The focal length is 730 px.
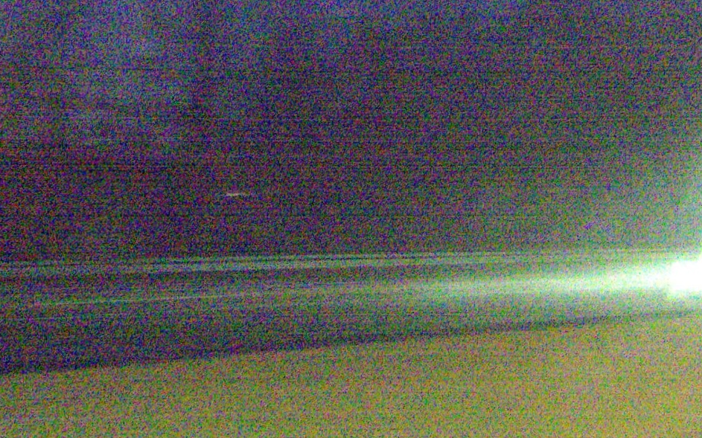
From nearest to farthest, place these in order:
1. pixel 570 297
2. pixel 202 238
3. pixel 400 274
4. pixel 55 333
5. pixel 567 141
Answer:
pixel 55 333 < pixel 570 297 < pixel 400 274 < pixel 202 238 < pixel 567 141

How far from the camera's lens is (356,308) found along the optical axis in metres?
15.7

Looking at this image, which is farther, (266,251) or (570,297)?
(266,251)

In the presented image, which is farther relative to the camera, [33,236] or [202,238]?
[202,238]

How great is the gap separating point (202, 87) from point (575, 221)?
75.0ft

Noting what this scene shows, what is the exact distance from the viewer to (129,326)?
44.5 feet

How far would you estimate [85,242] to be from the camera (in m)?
30.9

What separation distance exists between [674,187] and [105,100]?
131ft

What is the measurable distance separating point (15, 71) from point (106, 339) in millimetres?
26127

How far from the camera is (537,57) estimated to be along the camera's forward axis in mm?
43386

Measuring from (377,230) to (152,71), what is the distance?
48.5ft

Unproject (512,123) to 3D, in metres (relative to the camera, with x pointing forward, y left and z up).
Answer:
(43.67, -9.85, 5.58)

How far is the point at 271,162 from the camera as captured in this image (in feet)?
128

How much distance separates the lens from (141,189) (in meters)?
34.2

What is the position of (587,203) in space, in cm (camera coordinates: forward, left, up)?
(4743, -1586, 99)

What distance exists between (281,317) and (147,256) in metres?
15.3

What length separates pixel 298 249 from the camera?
101ft

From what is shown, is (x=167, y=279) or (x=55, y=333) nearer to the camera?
(x=55, y=333)

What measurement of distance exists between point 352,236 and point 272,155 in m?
5.39

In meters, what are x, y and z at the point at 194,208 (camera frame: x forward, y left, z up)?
(34.56, 6.94, 0.47)

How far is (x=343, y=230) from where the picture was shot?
36037 mm

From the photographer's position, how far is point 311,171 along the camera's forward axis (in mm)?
36176

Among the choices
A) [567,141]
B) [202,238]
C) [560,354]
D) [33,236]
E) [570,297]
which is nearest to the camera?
[560,354]
